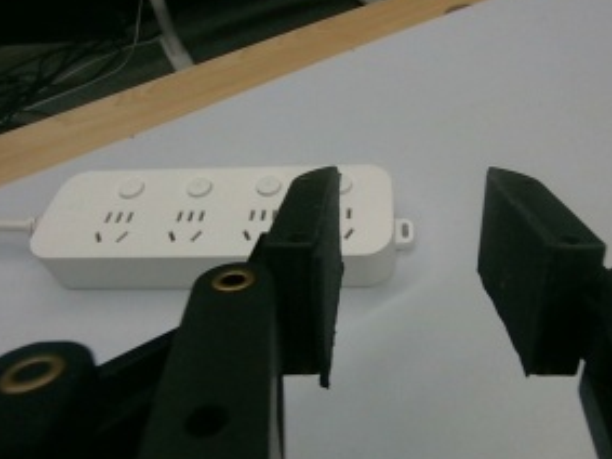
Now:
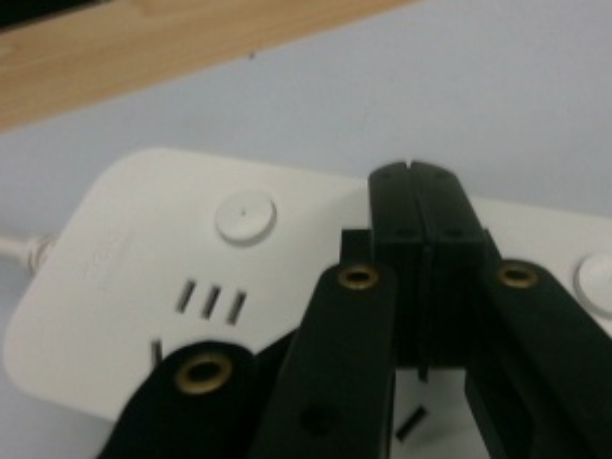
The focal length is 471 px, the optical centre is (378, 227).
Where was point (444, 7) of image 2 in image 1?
[235, 102]
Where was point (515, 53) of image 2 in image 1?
[269, 119]
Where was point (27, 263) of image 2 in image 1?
[29, 227]
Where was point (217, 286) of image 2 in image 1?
[121, 212]
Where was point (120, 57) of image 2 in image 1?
[52, 149]
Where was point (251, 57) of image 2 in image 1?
[132, 137]
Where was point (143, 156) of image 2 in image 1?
[83, 175]
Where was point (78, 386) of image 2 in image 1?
[67, 250]
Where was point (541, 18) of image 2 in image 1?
[282, 102]
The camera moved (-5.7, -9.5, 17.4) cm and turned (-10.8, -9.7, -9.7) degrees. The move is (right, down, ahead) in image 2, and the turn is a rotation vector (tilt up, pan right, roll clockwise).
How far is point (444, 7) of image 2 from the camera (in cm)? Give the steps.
Same point in image 1: (235, 102)
Lens distortion: small
With the camera's turn undone = (235, 102) rotated by (10.8, 9.7, 9.7) degrees = (343, -10)
Shift in x = 343 − 444 = -101 px
Pixels from centre = 343 − 378 = -35 px
Depth = (focal length × move right − pixels from centre × move ahead) ÷ shift = (471 × (-5.7) − (-35) × 17.4) ÷ (-101) = (-2684.7 − (-609)) ÷ (-101) = -2075.7 ÷ (-101) = 20.6 cm
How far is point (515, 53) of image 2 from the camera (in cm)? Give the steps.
Same point in image 1: (269, 119)
Lens distortion: small
With the camera's turn undone = (269, 119) rotated by (10.8, 9.7, 9.7) degrees = (374, 13)
Shift in x = 374 − 515 = -141 px
Pixels from centre = 374 − 378 = -4 px
Depth = (focal length × move right − pixels from centre × move ahead) ÷ shift = (471 × (-5.7) − (-4) × 17.4) ÷ (-141) = (-2684.7 − (-69.6)) ÷ (-141) = -2615.1 ÷ (-141) = 18.5 cm
